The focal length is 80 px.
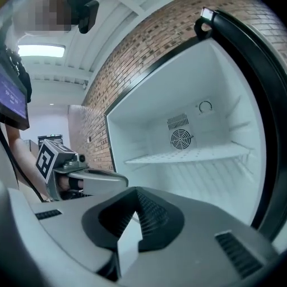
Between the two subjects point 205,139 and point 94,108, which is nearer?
point 205,139

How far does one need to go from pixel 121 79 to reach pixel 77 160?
0.898m

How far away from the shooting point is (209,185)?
0.264m

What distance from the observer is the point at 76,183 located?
11.1cm

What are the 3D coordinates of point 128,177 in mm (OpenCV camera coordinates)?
(-61, 139, 327)

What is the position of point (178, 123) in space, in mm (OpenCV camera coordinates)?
(142, -81, 334)

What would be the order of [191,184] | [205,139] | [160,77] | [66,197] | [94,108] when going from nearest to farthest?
[66,197] → [160,77] → [205,139] → [191,184] → [94,108]

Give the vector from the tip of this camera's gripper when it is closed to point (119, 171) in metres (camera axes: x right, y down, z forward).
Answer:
(-0.077, 0.056, 0.200)

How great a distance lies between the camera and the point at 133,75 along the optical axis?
0.623 metres

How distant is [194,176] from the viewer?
0.309 meters

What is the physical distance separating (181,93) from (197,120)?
119mm

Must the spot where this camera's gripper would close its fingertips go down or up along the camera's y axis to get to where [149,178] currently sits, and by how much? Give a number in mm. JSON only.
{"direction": "down", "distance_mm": 119}

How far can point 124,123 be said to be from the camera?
14.04 inches

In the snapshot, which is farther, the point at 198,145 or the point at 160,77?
the point at 198,145

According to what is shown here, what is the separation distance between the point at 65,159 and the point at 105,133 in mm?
966

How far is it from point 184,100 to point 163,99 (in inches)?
3.38

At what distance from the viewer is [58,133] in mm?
3224

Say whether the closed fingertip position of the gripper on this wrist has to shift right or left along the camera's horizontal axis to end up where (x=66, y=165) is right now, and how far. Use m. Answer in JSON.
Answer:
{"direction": "left", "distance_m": 0.127}

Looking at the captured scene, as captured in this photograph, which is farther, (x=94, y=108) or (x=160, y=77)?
(x=94, y=108)

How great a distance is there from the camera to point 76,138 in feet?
7.836

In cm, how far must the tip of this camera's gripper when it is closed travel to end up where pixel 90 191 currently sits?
7.2

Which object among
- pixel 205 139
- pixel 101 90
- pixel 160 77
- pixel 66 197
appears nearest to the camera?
pixel 66 197

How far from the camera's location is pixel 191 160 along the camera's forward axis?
164mm

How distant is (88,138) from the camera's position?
4.888 feet

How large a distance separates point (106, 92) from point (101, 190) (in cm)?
117.0

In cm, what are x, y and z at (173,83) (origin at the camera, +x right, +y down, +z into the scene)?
(7.9, -15.2, 18.6)

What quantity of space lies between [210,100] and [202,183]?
1.022 feet
